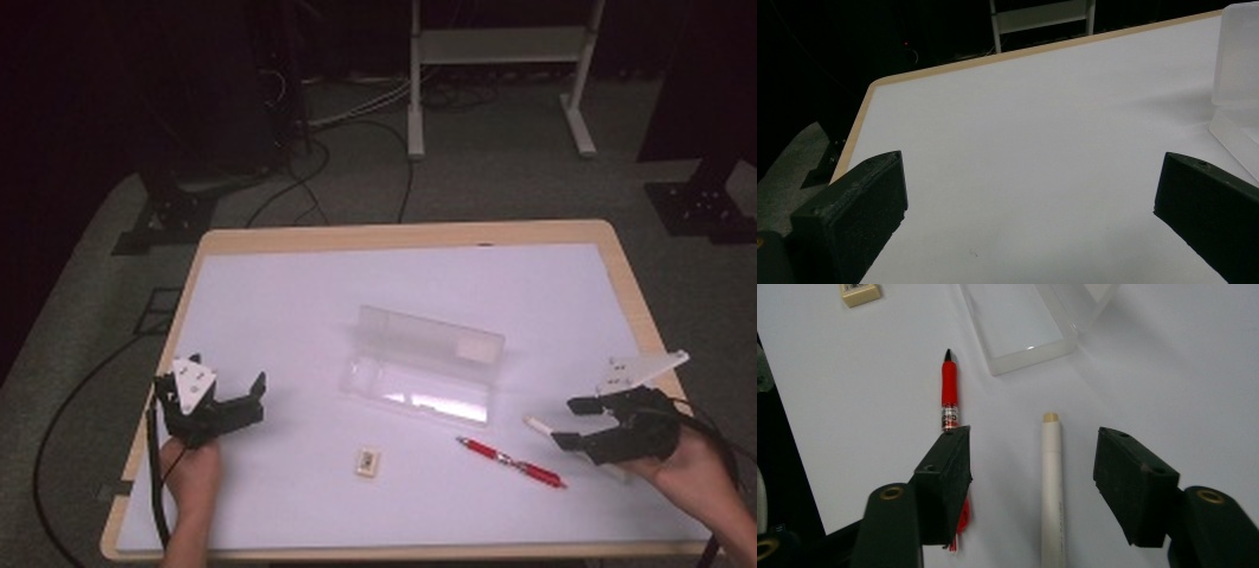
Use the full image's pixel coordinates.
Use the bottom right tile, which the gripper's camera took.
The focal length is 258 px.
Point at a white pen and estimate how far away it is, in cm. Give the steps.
Location: (1051, 480)
Endpoints: (1041, 489), (1063, 489)
Size in pixels = 1063 - 1041 = 22 px
Actual size: about 1.3 cm
Depth = focal length * actual size / size in pixels = 258 * 1.3 / 22 = 15.2 cm
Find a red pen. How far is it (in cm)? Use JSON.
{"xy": [949, 393], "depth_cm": 18.8}
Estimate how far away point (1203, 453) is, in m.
0.17
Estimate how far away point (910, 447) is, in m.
0.18
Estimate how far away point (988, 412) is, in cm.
19.0
